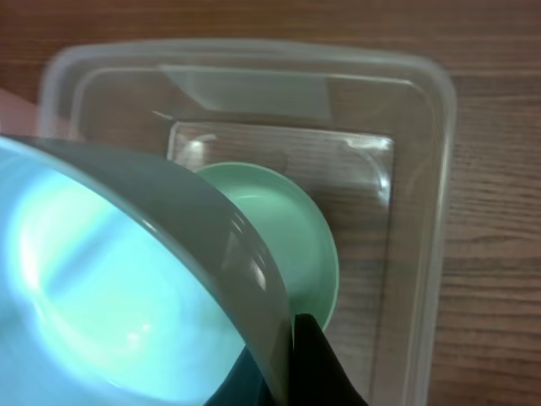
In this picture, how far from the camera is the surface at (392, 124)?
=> ~23.2 cm.
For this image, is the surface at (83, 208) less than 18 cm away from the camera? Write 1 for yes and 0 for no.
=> 1
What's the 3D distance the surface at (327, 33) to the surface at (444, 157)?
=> ~11.3 cm.
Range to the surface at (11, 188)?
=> ~11.0 cm.
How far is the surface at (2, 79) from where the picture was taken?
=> ~31.2 cm.
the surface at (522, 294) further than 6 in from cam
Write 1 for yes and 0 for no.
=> 1
